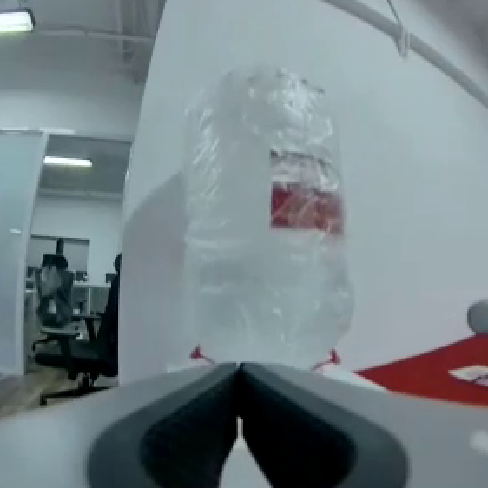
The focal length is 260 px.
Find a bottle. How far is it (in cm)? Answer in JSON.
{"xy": [266, 276], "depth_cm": 29.2}
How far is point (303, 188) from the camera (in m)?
0.31
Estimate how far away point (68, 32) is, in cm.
171.4
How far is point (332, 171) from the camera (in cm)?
33.5
